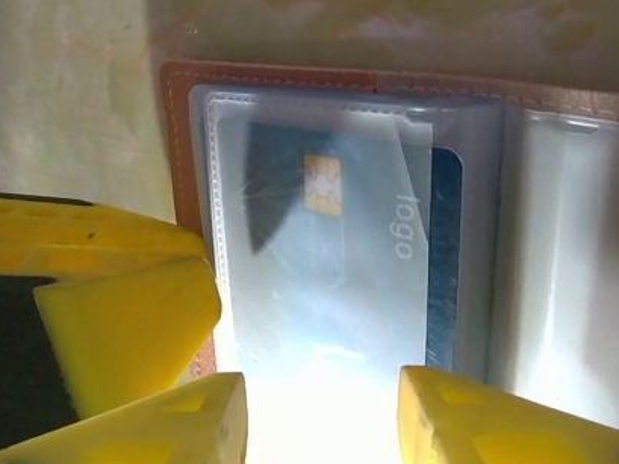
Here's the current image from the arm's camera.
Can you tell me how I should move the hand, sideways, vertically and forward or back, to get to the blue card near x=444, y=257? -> 0.8 in to the right, 0.7 in up, 0.5 in forward
